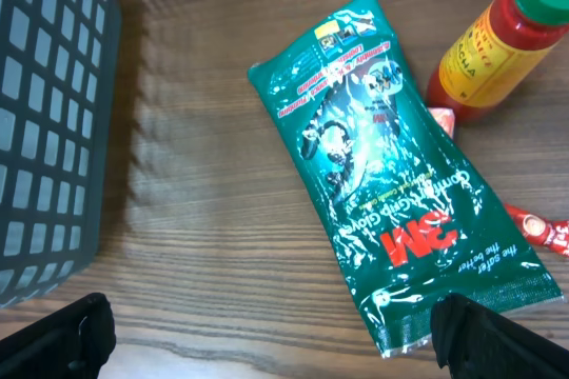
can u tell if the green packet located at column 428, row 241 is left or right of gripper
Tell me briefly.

From what I can see, right.

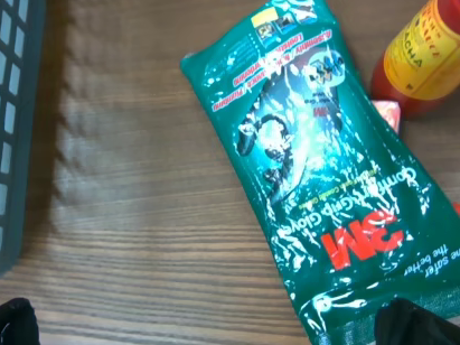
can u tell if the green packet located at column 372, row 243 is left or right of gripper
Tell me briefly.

From what I can see, right.

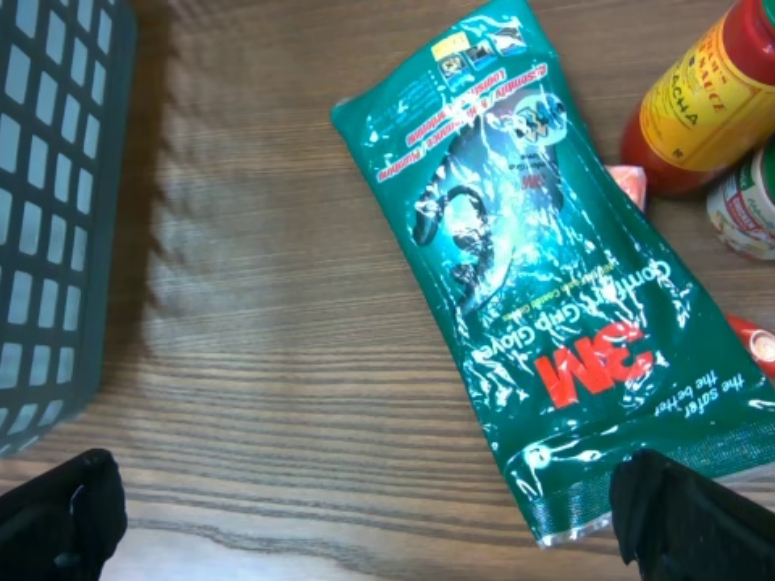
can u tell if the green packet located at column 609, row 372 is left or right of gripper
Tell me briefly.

From what I can see, right.

